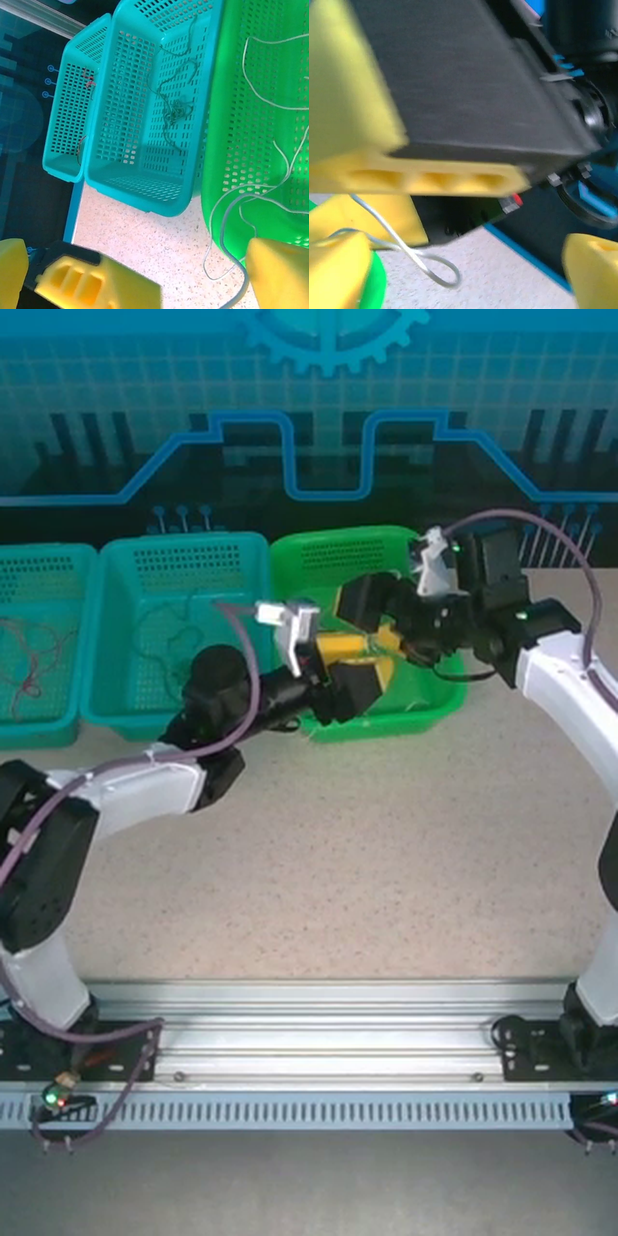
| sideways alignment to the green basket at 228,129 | Right: 9.9 cm |
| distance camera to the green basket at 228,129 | 26.4 cm |
